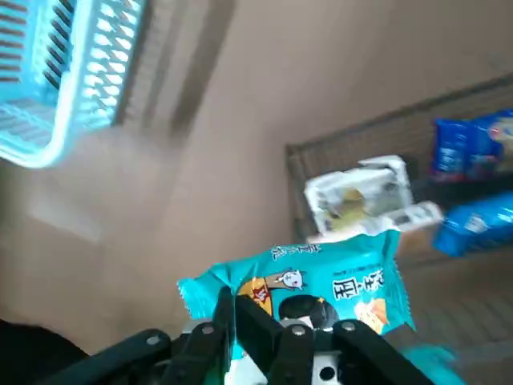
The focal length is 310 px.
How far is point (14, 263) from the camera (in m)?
0.71
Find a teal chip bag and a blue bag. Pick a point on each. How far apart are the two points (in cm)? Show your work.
Teal chip bag: at (325, 284), depth ≈ 15.1 cm
Blue bag: at (478, 224), depth ≈ 34.1 cm
Offset across the image ≈ 21.2 cm
Depth offset = 34.1 - 15.1 = 19.0 cm
Distance = √(offset across the image² + depth offset²) = √(21.2² + 19.0²) = 28.5 cm
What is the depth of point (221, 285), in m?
0.15
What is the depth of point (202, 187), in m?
0.59
